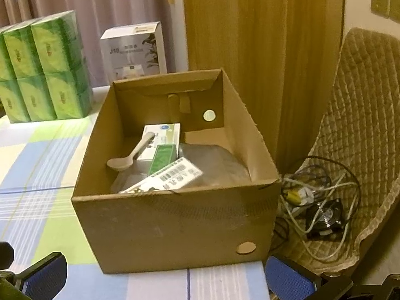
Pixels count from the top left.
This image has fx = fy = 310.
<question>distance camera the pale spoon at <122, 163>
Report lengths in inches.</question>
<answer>The pale spoon at <122, 163> sits about 18.2 inches away.</answer>
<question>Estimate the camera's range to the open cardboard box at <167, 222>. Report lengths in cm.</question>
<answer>Its depth is about 31.3 centimeters.</answer>
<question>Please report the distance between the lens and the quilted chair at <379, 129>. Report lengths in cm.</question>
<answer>I'd estimate 57.9 centimeters.</answer>
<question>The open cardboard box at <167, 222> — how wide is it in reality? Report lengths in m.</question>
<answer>Approximately 0.213 meters.</answer>
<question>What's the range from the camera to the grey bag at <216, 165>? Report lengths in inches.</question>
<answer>Roughly 16.5 inches from the viewpoint.</answer>
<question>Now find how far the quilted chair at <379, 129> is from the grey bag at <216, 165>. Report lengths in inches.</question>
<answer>Roughly 18.6 inches.</answer>
